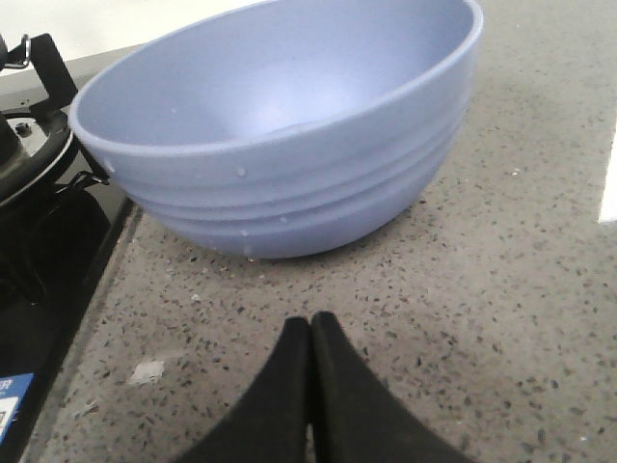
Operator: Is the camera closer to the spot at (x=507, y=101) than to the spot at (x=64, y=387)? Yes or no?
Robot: no
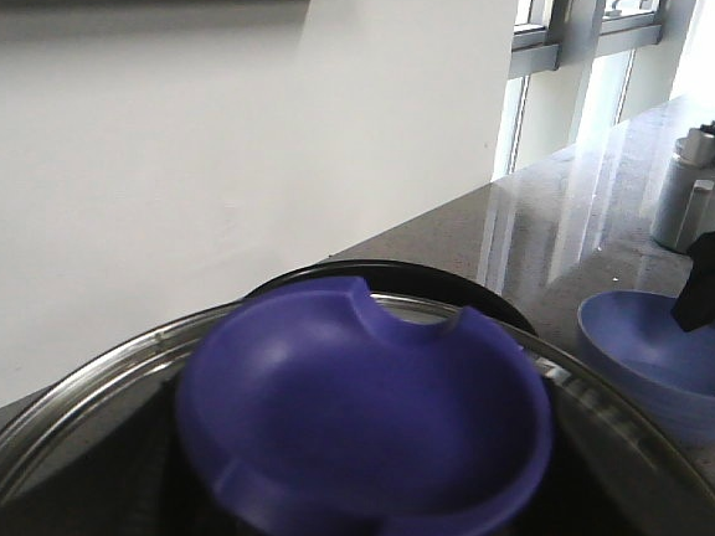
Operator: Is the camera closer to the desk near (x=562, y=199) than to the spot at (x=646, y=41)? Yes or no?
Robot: yes
